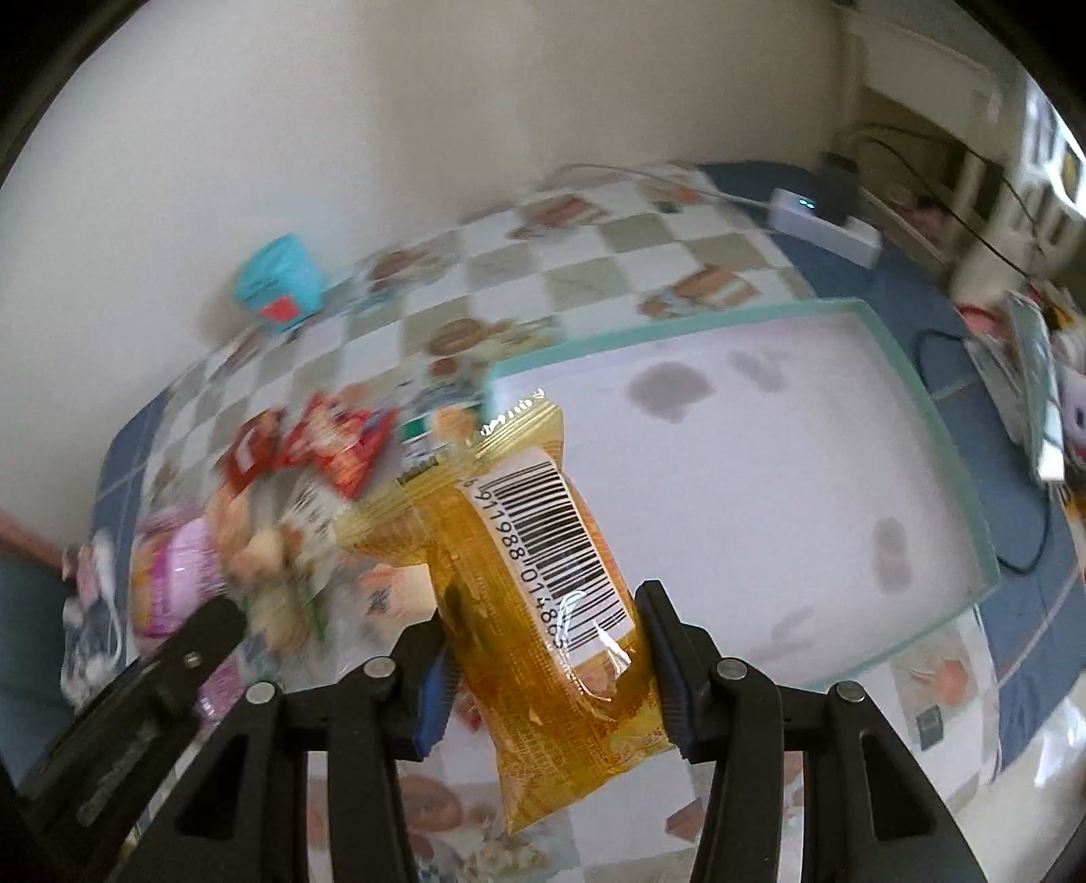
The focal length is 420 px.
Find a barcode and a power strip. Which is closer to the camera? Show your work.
Barcode: pixel (529, 513), depth ≈ 9.2 cm
Power strip: pixel (857, 240), depth ≈ 27.1 cm
Compare the depths: 9.2 < 27.1
Closer to the camera: barcode
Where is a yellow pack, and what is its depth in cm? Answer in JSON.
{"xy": [537, 608], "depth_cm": 8.3}
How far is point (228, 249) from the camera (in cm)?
34.0
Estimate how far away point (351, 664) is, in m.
0.230
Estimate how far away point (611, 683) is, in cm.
8.4
